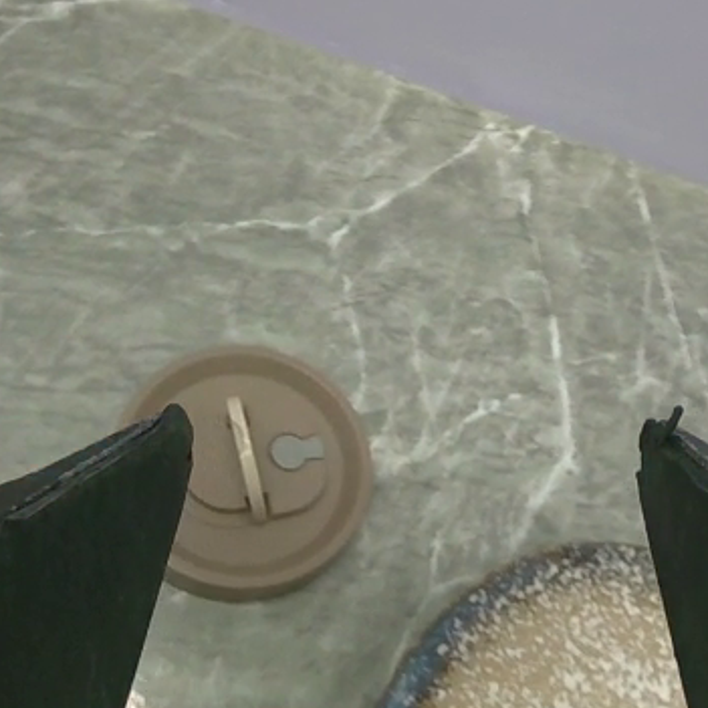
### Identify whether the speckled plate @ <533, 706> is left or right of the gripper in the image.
right

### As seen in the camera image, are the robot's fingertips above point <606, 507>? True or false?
true

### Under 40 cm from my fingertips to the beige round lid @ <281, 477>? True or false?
true

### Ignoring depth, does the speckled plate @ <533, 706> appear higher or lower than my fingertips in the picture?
lower

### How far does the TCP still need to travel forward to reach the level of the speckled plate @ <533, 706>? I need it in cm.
1.7 cm

